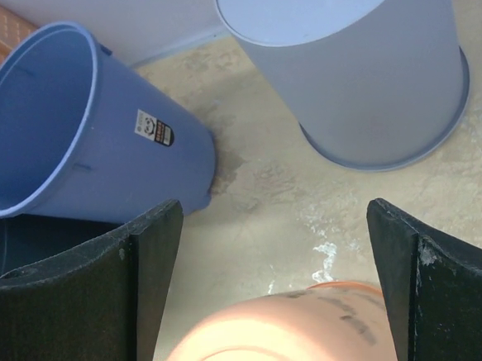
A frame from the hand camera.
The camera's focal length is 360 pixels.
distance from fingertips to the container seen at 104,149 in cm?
About 30.4 centimeters.

